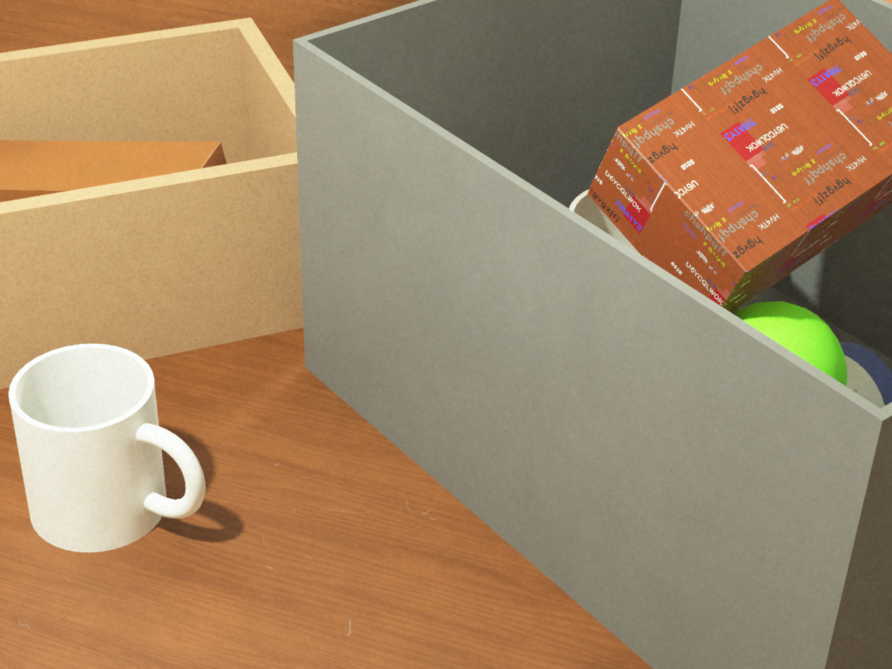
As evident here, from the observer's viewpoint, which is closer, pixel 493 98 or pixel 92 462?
pixel 92 462

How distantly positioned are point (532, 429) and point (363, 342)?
0.488 feet

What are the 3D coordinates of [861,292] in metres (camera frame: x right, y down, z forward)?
(0.259, -0.026, 1.008)

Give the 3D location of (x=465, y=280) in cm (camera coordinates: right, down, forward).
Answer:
(1.0, -2.7, 81.3)

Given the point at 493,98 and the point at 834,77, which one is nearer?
the point at 834,77

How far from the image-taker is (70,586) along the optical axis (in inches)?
33.04

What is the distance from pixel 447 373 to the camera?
0.860 m

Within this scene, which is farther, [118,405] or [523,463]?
[118,405]

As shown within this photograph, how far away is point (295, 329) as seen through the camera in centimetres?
102.5

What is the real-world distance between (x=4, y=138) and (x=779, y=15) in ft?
1.681

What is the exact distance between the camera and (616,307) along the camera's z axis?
2.365 ft

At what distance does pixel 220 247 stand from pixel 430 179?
0.211 meters

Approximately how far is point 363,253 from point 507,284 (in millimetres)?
128

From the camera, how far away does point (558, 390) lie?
30.75 inches

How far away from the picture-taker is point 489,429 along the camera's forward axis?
0.845m

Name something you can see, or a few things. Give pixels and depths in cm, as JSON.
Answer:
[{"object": "mug", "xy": [100, 462], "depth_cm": 82.6}]

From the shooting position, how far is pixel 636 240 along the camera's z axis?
83.7 cm

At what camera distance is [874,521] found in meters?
0.653
